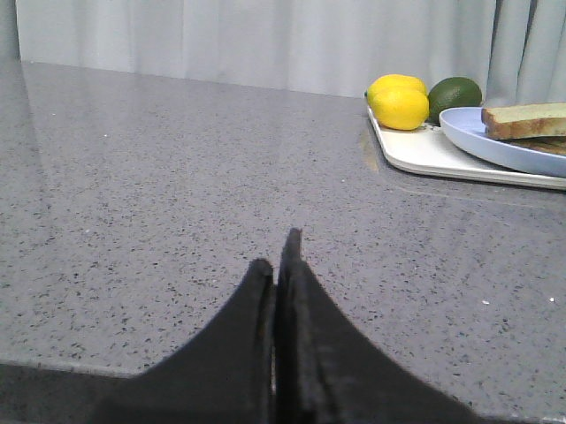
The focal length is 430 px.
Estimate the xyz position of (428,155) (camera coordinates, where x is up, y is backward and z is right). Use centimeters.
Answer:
(4.3, -49.6, 16.5)

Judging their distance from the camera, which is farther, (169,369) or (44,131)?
(44,131)

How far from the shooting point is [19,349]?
19.4 centimetres

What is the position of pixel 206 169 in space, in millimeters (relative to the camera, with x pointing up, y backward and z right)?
(22, -403, -72)

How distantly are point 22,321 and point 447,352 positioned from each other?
0.21 meters

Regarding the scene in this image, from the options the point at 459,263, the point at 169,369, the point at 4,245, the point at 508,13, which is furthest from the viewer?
the point at 508,13

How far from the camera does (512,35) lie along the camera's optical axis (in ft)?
2.32

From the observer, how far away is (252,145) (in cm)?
47.9

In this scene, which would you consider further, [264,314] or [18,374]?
[18,374]

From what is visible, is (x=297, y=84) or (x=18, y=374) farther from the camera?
(x=297, y=84)

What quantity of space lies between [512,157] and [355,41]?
385 millimetres

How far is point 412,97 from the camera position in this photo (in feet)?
1.82

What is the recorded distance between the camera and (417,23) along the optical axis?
715mm

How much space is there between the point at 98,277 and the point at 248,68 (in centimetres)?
57.6

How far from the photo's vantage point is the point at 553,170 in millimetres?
422

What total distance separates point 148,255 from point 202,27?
0.56m

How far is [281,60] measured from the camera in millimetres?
748

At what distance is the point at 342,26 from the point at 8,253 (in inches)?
24.21

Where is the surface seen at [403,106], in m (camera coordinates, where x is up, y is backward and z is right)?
(0.109, -0.550, 0.152)

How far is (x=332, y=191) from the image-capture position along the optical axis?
38.2 cm

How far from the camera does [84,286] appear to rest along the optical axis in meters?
0.24

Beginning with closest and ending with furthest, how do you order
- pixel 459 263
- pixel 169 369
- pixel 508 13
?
pixel 169 369 → pixel 459 263 → pixel 508 13

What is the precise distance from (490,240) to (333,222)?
11.7 centimetres
